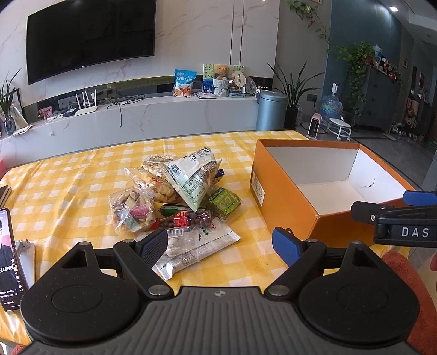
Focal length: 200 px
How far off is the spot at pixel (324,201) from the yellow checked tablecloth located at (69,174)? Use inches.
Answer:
25.8
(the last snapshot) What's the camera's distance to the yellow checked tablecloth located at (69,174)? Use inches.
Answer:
17.7
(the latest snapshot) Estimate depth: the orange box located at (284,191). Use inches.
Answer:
11.1
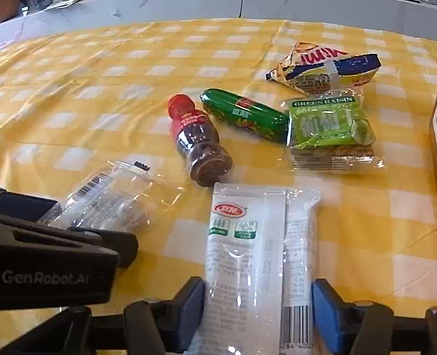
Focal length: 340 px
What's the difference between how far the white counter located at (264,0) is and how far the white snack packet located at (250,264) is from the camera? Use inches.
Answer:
49.7
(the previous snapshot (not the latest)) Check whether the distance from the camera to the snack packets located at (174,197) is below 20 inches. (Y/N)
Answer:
Y.
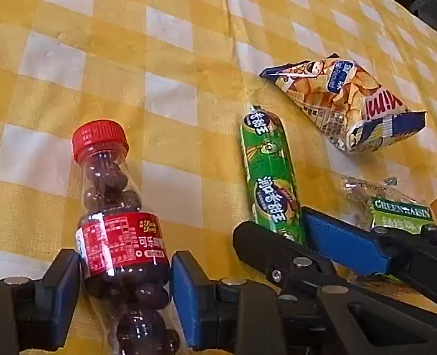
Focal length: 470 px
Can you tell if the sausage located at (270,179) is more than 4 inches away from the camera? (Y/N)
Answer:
Y.
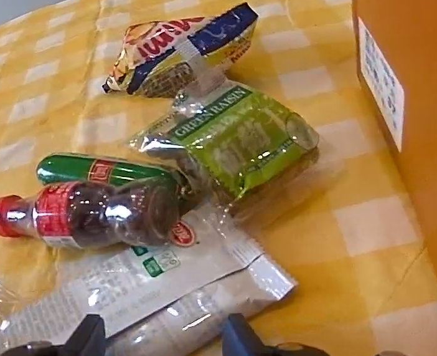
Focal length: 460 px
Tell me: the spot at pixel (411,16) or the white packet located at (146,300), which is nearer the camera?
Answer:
spot at pixel (411,16)
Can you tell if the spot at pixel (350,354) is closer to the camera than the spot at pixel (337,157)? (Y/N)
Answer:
Y.
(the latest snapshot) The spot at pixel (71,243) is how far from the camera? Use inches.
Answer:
7.8
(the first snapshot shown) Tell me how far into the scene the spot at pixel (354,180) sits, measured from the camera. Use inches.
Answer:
18.2
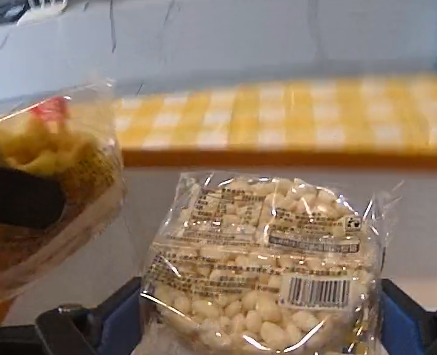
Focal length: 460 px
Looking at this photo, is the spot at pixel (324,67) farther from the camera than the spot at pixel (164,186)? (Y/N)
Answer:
Y.
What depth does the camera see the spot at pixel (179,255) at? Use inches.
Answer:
5.4
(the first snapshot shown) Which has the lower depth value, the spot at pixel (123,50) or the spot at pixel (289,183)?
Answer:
spot at pixel (289,183)
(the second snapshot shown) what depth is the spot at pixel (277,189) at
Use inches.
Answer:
6.9
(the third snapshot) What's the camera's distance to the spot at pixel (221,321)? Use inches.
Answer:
4.1
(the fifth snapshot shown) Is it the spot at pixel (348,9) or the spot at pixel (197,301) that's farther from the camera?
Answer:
spot at pixel (348,9)
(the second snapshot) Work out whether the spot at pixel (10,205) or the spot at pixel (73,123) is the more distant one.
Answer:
spot at pixel (73,123)
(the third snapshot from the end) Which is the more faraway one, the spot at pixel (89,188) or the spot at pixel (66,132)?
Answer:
spot at pixel (66,132)
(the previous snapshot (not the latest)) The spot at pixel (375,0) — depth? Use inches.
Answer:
7.4
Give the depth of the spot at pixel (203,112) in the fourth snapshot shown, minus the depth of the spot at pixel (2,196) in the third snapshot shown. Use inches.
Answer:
1.9
